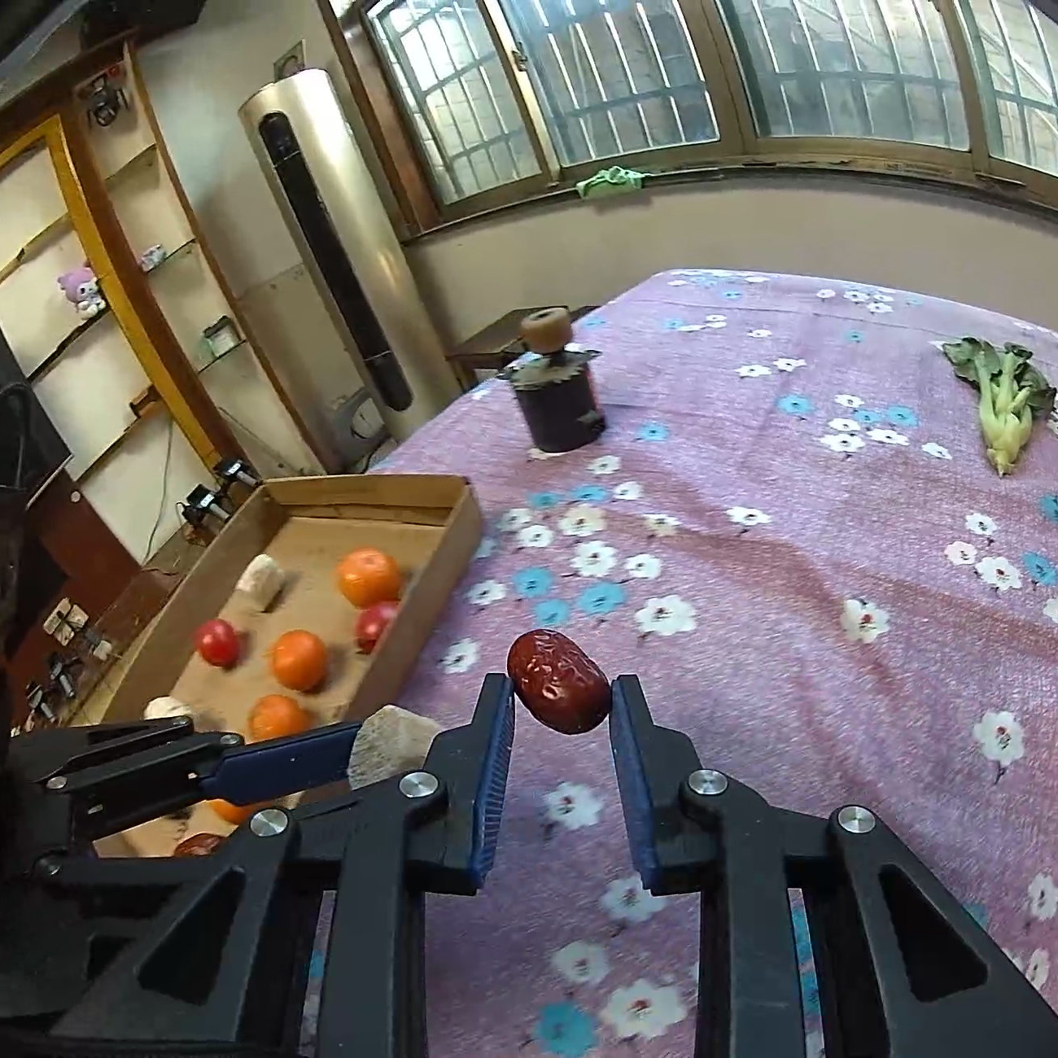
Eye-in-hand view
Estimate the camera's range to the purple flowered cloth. 0.224 meters.
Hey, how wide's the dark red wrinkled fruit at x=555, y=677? 0.019 meters.
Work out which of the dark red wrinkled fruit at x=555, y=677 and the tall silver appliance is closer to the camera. The dark red wrinkled fruit.
